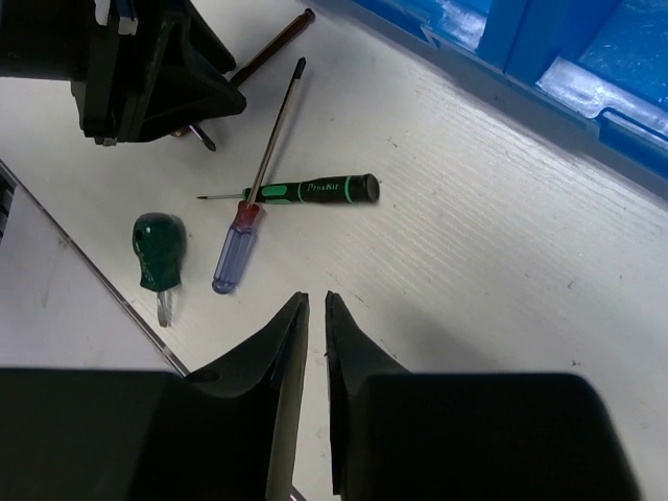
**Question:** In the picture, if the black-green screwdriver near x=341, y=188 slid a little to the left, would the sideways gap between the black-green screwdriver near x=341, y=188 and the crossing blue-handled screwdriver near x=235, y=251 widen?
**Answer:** no

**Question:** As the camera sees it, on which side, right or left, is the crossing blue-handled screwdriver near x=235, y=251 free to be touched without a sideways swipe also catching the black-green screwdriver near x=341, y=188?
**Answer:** left

